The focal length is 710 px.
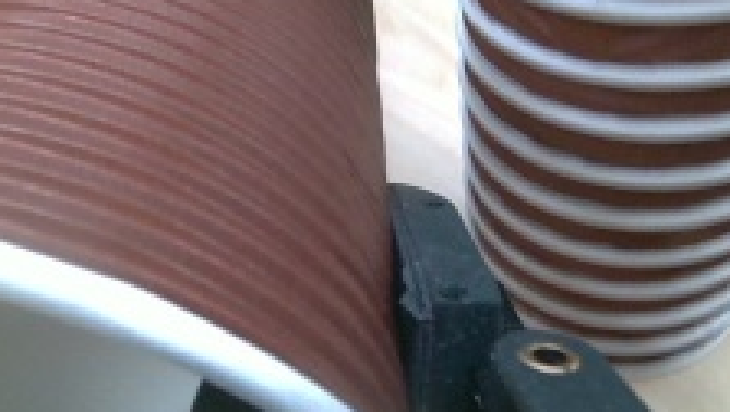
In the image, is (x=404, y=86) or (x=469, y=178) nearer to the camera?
(x=469, y=178)

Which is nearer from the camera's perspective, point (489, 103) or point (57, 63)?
point (57, 63)

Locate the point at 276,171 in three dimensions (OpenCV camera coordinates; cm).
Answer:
(-0.9, -0.4, 7.5)

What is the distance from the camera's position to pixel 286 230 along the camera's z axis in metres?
0.07

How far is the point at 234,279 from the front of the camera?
61mm

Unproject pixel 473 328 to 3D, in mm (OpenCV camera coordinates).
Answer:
(11, 13, 78)

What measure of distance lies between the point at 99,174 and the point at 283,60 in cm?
3.5

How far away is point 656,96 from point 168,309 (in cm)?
11.9

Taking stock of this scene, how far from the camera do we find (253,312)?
6.1 centimetres

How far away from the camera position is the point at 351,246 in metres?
0.08

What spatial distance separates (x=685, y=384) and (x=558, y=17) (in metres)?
0.14

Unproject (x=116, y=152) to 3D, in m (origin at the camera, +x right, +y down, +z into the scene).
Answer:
(-0.022, -0.005, 0.063)

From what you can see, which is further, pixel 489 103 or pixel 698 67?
pixel 489 103

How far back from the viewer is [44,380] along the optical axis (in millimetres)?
141

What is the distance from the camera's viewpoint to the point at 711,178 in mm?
163

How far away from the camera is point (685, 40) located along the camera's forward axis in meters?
0.14

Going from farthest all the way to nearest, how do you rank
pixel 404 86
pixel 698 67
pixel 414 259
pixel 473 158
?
pixel 404 86 → pixel 473 158 → pixel 698 67 → pixel 414 259

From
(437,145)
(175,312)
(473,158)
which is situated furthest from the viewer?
(437,145)

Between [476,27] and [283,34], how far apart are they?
3.09 inches

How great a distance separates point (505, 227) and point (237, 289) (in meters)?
0.15

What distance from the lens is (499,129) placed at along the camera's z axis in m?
0.18

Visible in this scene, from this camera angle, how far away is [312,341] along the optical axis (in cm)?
6.4
